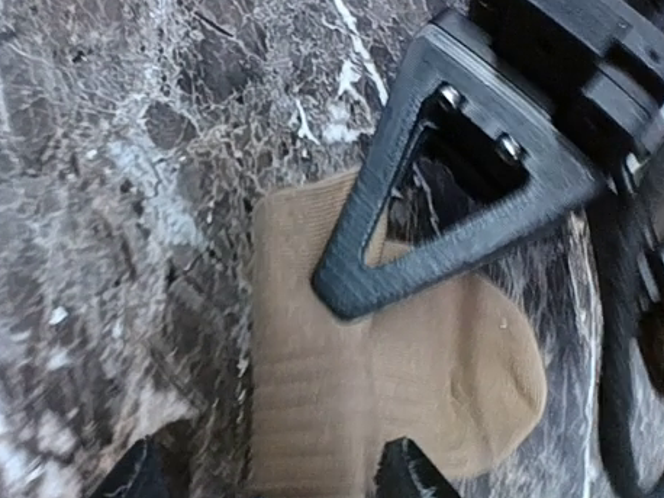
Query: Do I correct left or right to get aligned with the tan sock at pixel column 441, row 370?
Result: Right.
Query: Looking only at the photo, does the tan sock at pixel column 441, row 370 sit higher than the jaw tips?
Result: Yes.
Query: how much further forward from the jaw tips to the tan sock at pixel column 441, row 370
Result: 0.053 m.
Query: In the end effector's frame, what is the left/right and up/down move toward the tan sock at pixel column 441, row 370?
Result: Right by 0.055 m; down by 0.026 m.
